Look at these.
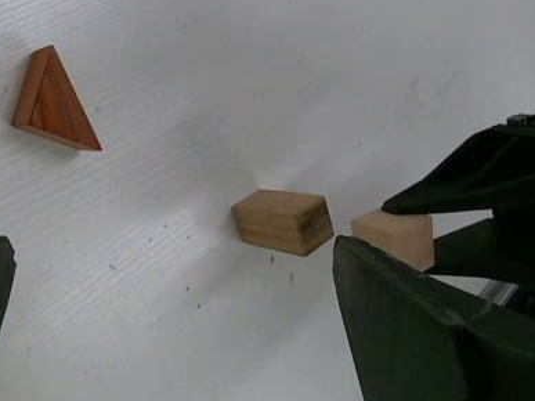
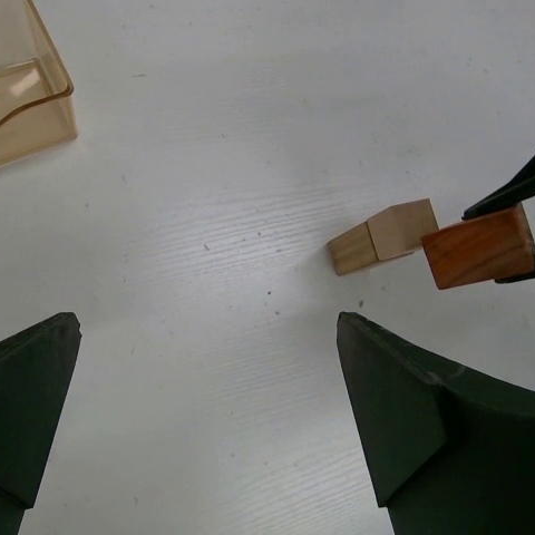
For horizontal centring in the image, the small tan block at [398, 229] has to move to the left.
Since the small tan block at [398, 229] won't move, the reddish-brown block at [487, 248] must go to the left in the image to meet it.
